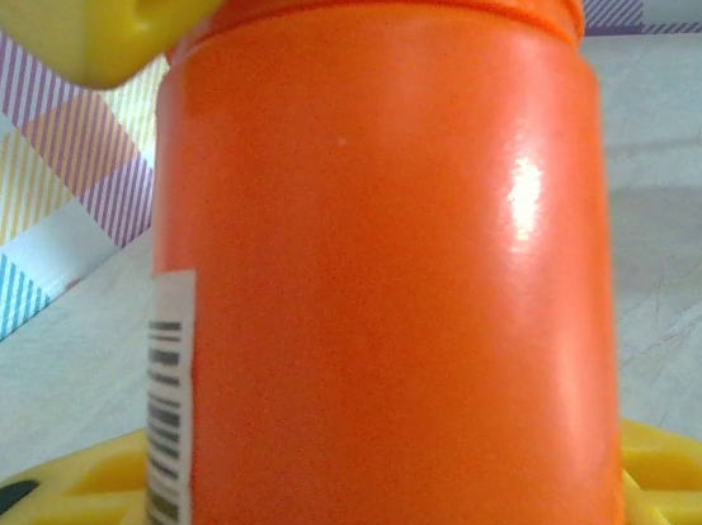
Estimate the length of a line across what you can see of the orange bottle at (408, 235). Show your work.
Real size ≈ 5.0 cm
Opposite edges: (155, 235), (608, 235)
Apparent size = 608 − 155 = 453 px
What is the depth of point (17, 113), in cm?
49.4
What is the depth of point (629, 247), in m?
0.367
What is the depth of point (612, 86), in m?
0.545
